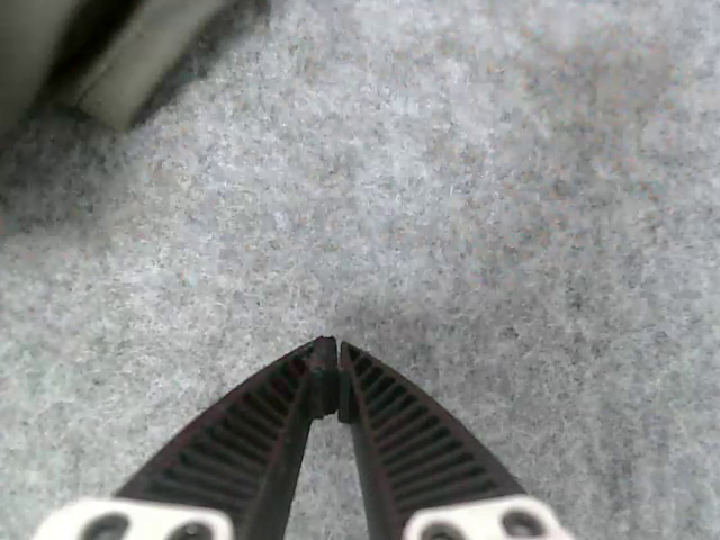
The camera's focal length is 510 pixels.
From the point at (x=514, y=413), how far is the olive shirt at (x=125, y=57)? In meters, please.

Approximately 0.139m

What's the distance from my viewpoint to the olive shirt at (x=125, y=57)? In meters, please.

Approximately 0.133m

How far does the camera sit from the point at (x=611, y=124)? In meters, please.

Approximately 0.145m

Order the point at (x=135, y=282) and the point at (x=311, y=411) by distance to the camera: which is closest?

The point at (x=311, y=411)

Looking at this photo, what's the depth of the point at (x=514, y=413)? In meters, please.

Approximately 0.136m

